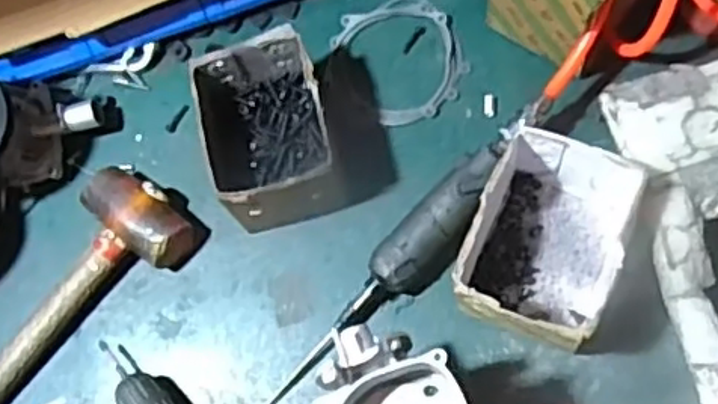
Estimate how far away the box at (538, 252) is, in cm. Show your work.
Edge pixels: (588, 144), (511, 330)
Real size ≈ 16.1 cm
Apparent size = √((588 − 511)² + (330 − 144)²) = 201 px
Focal length ≈ 860 px
Depth = focal length × real size ÷ apparent size = 860 × 16.1 ÷ 201 = 68.9 cm
